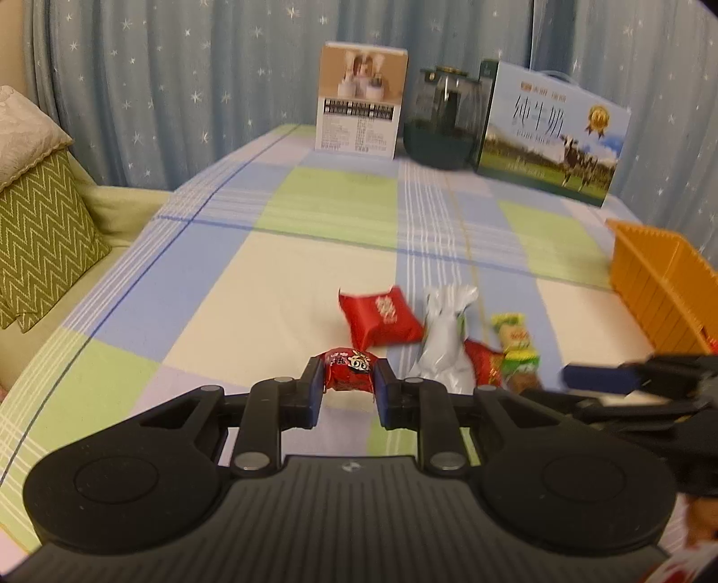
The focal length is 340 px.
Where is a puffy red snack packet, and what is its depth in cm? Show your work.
Position in the image: (382, 318)
Opposite edges: (377, 294), (385, 344)
Size in the image = sqrt((385 - 377)^2 + (344 - 294)^2) = 51 px
Actual size ≈ 3.5 cm
Distance from the camera = focal length * actual size / size in the image = 340 * 3.5 / 51 = 23.3 cm
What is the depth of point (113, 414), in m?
0.17
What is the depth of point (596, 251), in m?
0.37
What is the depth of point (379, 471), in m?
0.06
